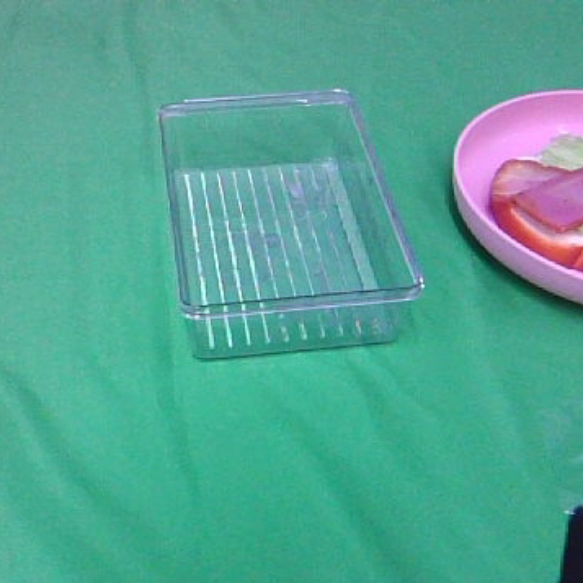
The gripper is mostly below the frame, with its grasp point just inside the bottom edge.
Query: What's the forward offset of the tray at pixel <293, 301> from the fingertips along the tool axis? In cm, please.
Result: 30.8 cm
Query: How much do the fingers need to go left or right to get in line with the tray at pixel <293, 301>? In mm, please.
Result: 33 mm to the right
